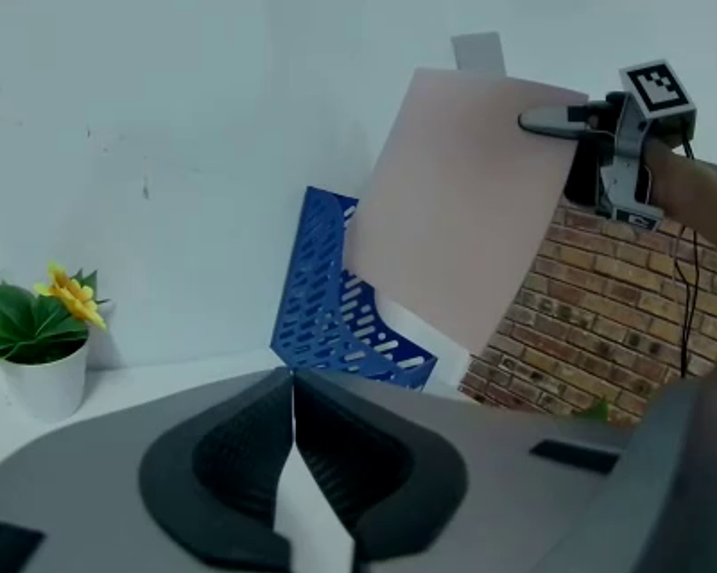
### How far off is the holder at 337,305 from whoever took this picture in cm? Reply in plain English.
The camera is separated from the holder at 337,305 by 37.8 cm.

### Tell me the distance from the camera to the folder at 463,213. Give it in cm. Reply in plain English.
The depth at the folder at 463,213 is 31.4 cm.

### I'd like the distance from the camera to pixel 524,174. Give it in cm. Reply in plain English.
Pixel 524,174 has a depth from the camera of 27.8 cm.

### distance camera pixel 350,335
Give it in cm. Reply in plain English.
By my estimate, pixel 350,335 is 36.7 cm from the camera.

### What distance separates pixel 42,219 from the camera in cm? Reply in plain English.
Pixel 42,219 is at a depth of 15.6 cm.

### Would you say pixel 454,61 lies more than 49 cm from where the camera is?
yes

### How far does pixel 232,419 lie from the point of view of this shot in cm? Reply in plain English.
The depth of pixel 232,419 is 6.9 cm.

